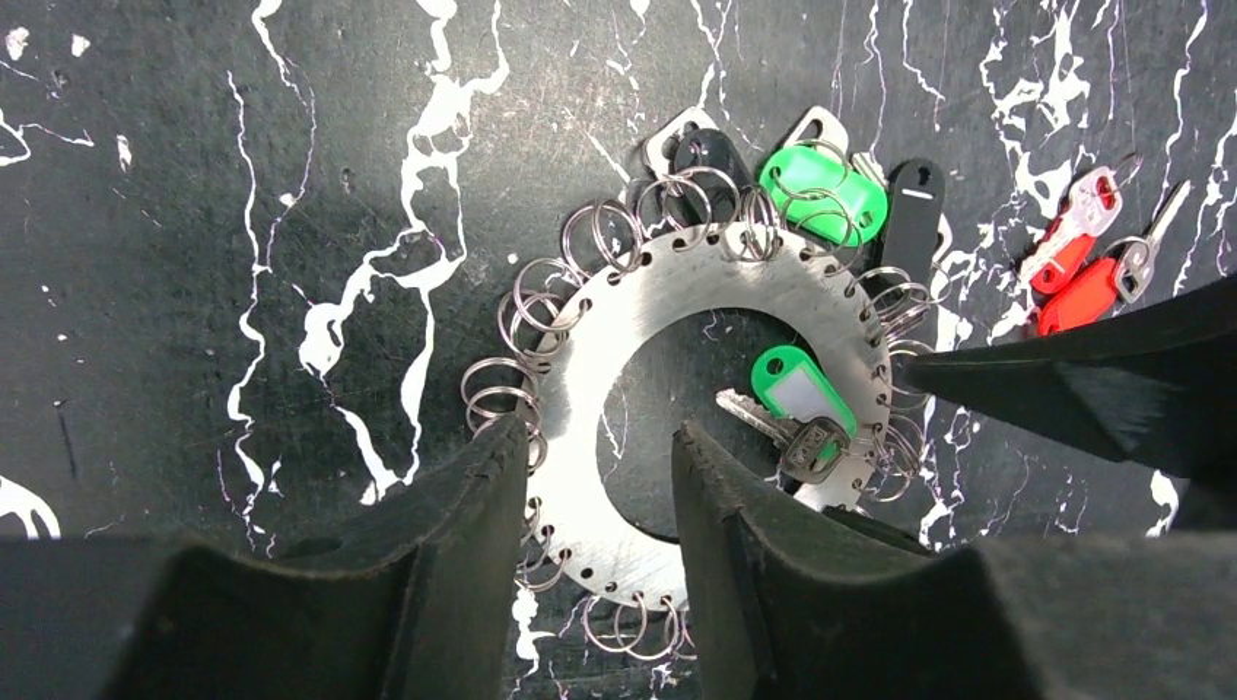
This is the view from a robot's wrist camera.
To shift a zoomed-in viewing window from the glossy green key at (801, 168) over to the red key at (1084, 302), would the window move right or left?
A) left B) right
B
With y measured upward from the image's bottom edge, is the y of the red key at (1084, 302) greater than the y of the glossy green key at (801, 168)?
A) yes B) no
B
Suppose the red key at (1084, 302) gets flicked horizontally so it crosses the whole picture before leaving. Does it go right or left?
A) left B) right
A
